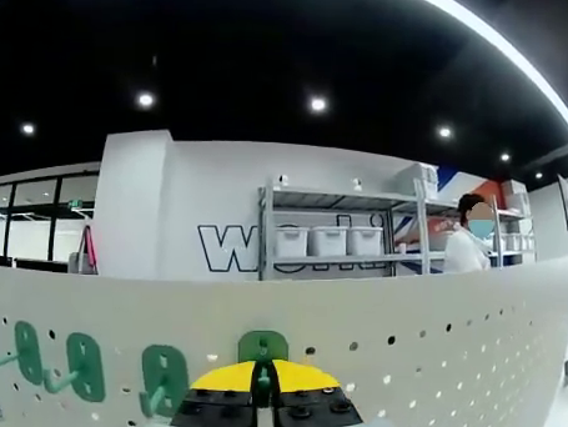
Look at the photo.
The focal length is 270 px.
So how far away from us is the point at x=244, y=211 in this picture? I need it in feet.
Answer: Estimated at 8.6 feet.
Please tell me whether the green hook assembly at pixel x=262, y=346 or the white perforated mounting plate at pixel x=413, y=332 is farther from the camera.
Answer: It would be the white perforated mounting plate.
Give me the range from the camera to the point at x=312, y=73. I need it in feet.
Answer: About 7.8 feet from the camera.
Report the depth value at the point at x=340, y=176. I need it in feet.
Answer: Maybe 9.6 feet.
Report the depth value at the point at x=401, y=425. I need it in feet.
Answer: The camera is 0.4 feet from the point at x=401, y=425.
